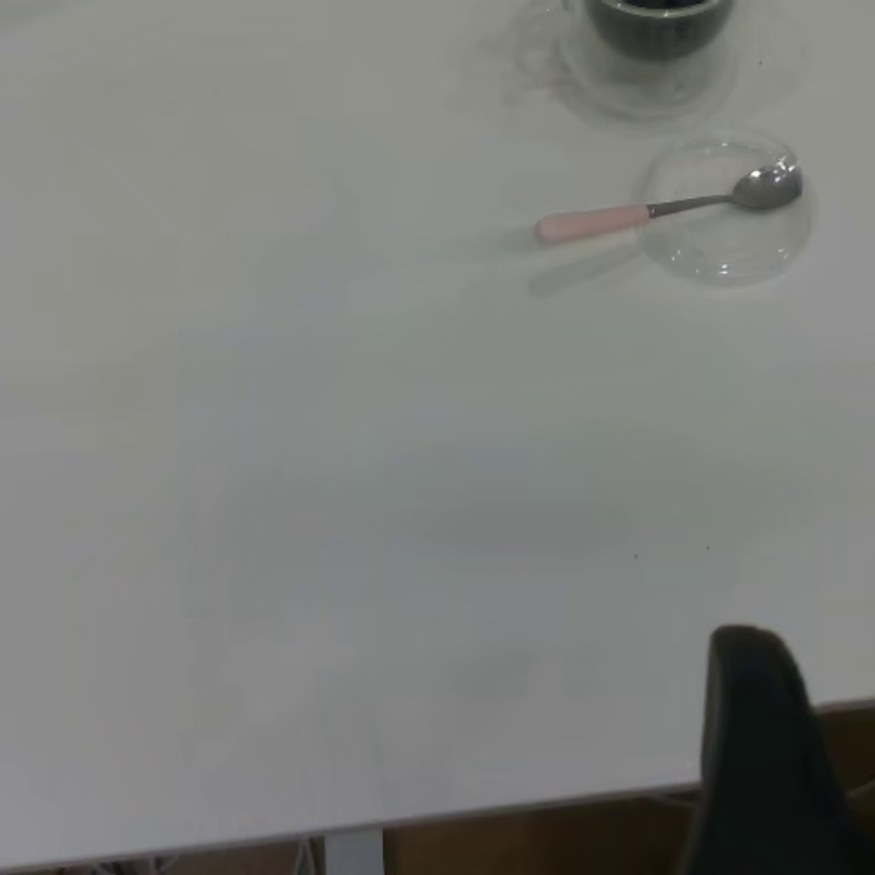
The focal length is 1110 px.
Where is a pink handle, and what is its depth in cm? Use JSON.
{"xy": [567, 226], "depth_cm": 55.7}
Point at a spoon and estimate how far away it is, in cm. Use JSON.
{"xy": [770, 186], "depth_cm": 56.0}
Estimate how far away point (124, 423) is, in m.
0.52
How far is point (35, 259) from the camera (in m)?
0.56
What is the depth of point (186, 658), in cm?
46.9
